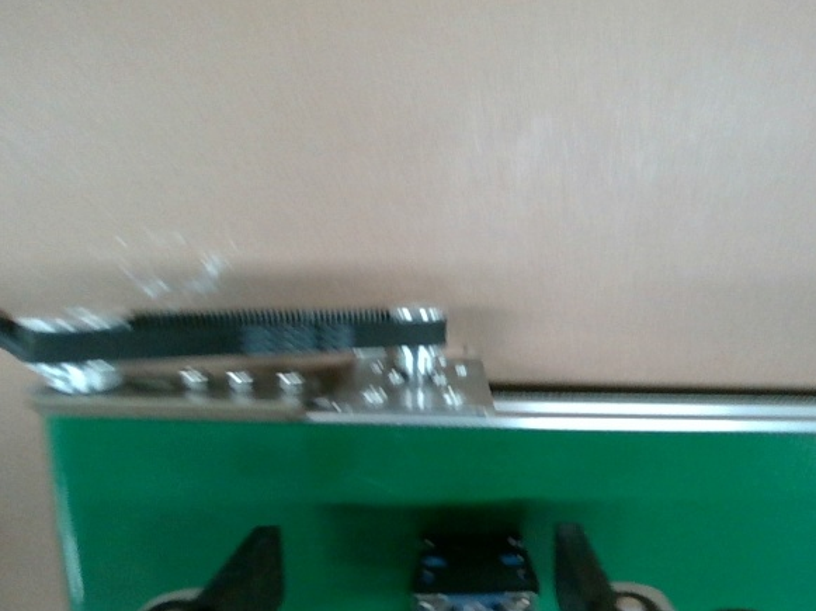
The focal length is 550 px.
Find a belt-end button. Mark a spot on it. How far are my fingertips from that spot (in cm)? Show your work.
Where the fingertips would meet: pixel (419, 543), depth ≈ 16.4 cm
Belt-end button: pixel (472, 596), depth ≈ 15.2 cm
Forward = object depth − fingertip depth = 15.2 − 16.4 = -1.2 cm
Right of the fingertips ≈ 1.6 cm
Down from the fingertips ≈ 1.0 cm
Distance = √(forward² + right² + down²) = √((-1.2)² + 1.6² + 1.0²) = 2.2 cm
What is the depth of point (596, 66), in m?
0.20
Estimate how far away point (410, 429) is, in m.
0.16
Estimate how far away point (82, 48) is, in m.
0.20
